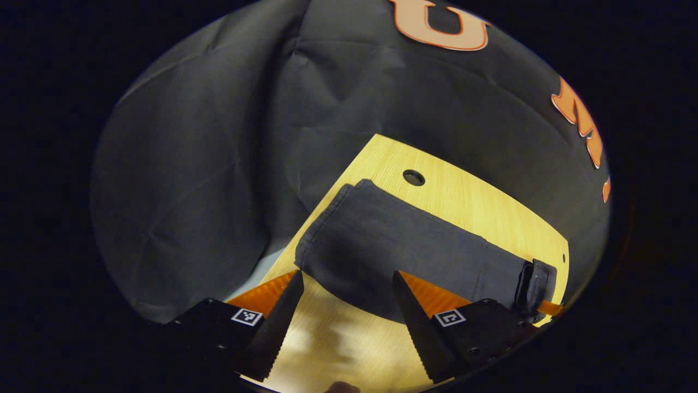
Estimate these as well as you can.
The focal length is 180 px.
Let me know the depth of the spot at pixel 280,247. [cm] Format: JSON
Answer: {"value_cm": 96.0}
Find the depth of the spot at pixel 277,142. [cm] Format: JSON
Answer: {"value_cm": 57.0}
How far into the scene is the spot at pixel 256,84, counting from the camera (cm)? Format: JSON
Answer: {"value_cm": 33.1}
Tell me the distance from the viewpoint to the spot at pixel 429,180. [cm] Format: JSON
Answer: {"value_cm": 40.3}
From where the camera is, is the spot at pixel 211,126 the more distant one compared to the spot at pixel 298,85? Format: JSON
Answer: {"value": false}
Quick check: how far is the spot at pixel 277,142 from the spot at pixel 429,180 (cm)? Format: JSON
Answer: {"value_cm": 52.3}
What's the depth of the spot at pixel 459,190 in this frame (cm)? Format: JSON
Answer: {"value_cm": 39.3}
